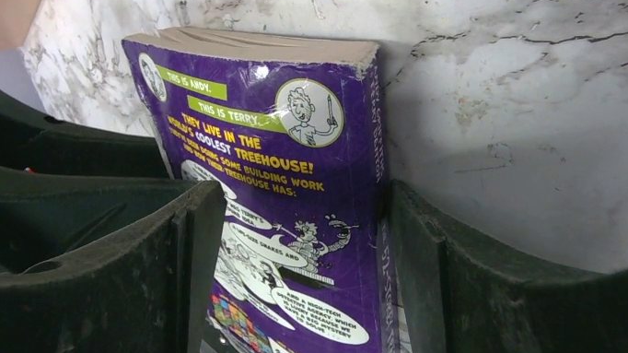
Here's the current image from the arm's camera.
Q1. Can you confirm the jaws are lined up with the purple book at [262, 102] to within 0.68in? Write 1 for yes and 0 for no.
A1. 0

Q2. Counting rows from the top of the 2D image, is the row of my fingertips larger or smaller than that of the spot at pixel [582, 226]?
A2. The row number is smaller for the fingertips.

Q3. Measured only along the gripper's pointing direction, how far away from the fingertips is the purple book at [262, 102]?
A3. Estimated 1.1cm.

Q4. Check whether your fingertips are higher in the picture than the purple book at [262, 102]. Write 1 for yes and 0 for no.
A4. 0.

